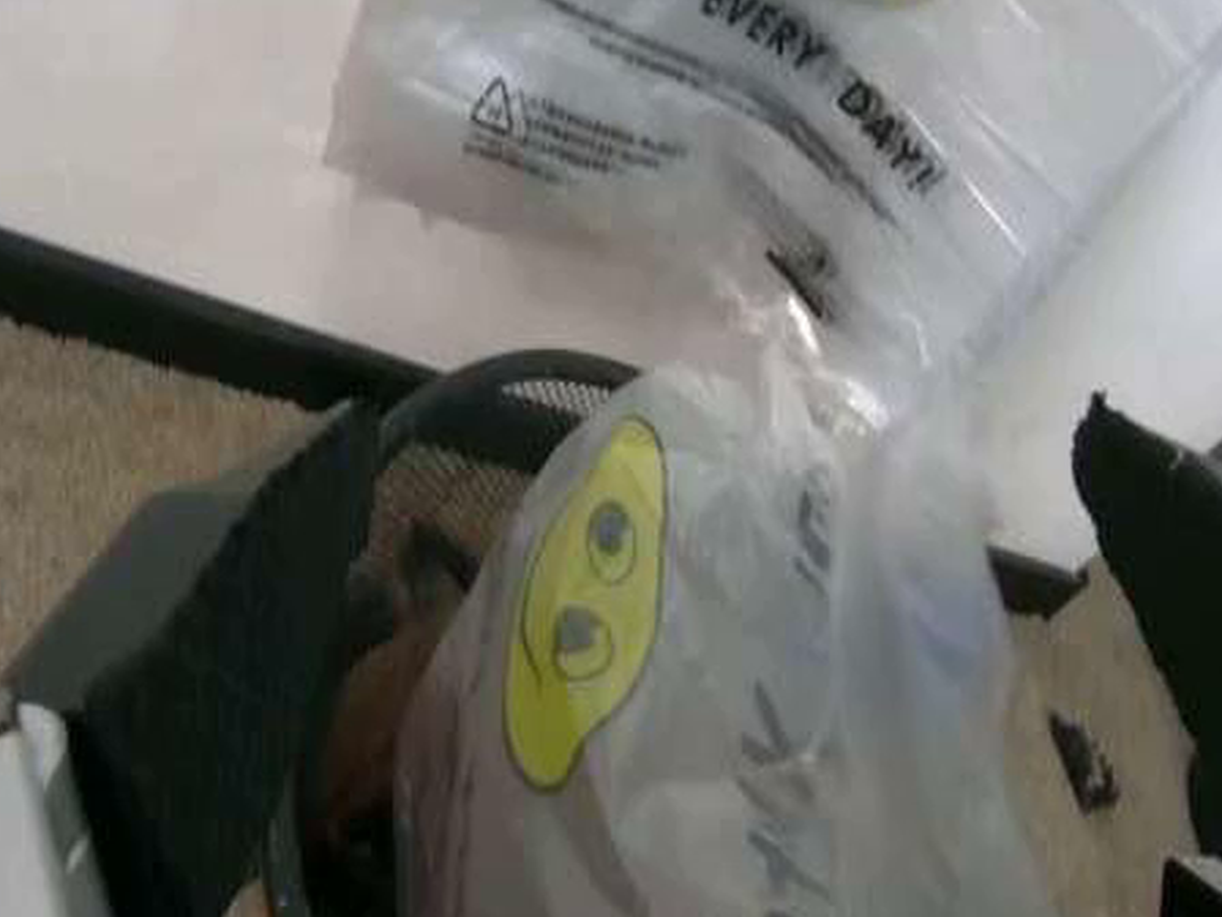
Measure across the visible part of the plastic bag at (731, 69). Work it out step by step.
True size ~ 33.9 cm
Edge pixels: (345, 69), (1206, 69)
Size in pixels = 1206 - 345 = 861 px
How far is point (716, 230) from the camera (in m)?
0.46
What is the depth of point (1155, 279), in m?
0.59
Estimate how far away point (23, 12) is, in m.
0.41
